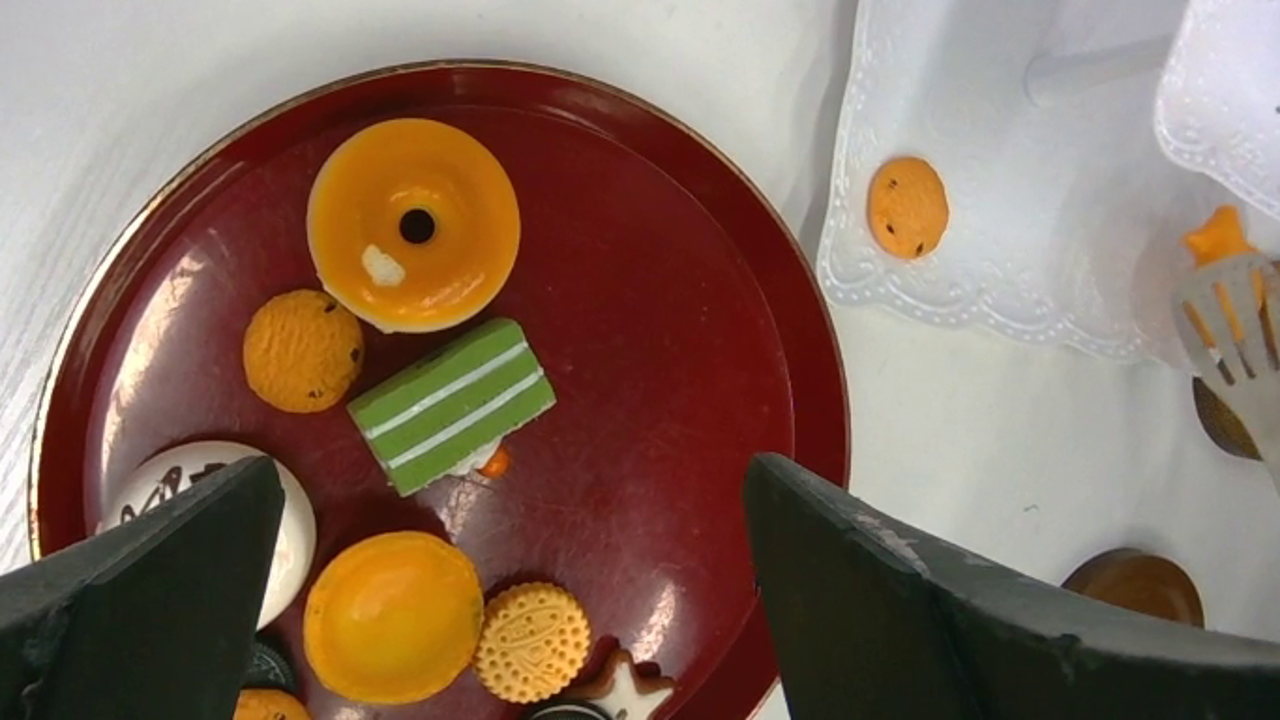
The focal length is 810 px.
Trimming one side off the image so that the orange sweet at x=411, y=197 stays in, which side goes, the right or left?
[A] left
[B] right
B
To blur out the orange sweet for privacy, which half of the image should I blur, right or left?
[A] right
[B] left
B
